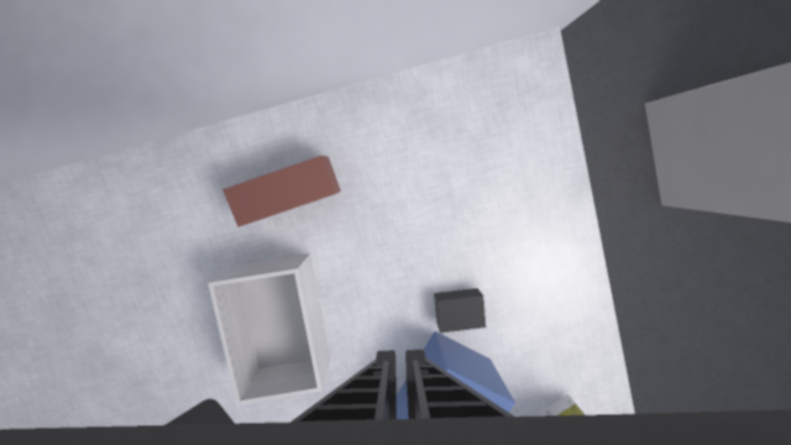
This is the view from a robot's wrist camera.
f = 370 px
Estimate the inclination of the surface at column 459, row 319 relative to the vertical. 90°
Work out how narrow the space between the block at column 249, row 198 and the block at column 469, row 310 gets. 150 millimetres
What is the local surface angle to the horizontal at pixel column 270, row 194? 0°
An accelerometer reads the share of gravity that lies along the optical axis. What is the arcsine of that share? 81°
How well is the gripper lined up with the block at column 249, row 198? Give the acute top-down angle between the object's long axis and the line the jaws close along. 17°
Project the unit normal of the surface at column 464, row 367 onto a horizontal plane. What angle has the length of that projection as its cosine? 0°
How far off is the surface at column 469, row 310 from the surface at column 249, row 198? 245 millimetres
